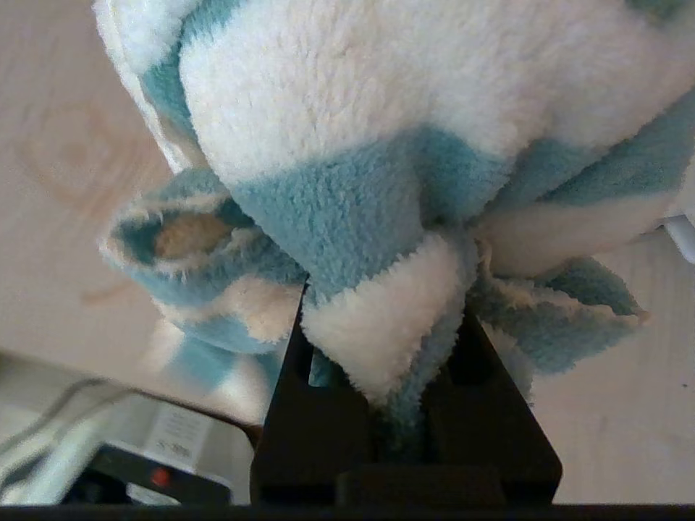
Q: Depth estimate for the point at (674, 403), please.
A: 36.7 centimetres
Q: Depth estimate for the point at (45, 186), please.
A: 41.7 centimetres
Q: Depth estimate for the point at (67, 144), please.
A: 43.1 centimetres
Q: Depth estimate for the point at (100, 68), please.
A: 46.0 centimetres
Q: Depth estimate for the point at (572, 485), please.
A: 35.0 centimetres
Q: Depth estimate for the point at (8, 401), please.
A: 119.5 centimetres
